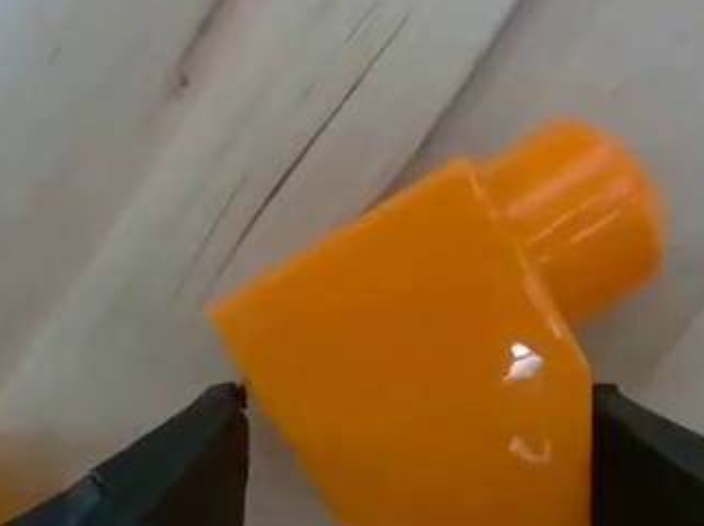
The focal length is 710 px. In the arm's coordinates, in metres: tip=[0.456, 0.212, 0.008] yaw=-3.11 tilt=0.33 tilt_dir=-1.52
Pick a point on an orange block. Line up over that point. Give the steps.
Orange block: pixel (441, 364)
Where the gripper would land: (414, 415)
Error right in the image ≈ 0.002 m
Error up in the image ≈ 0.010 m
Image right, in the arm's axes = (cos(yaw), sin(yaw)) = (cos(-3.11), sin(-3.11)) = (-1.000, -0.032)
Image up, in the arm's axes = (-sin(yaw), cos(yaw)) = (0.032, -1.000)
Move = error right * image right + error up * image up = 0.002 * (-1.000, -0.032) + 0.010 * (0.032, -1.000) = (-0.002, -0.010) m
Target = tip + move = (0.456, 0.212) + (-0.002, -0.010) = (0.454, 0.202) m
Length of the move = sqrt((-0.002)^2 + (-0.010)^2) = 0.010 m
Lined up to begin with (within 0.02 m)? 0.010 < 0.02, so yes
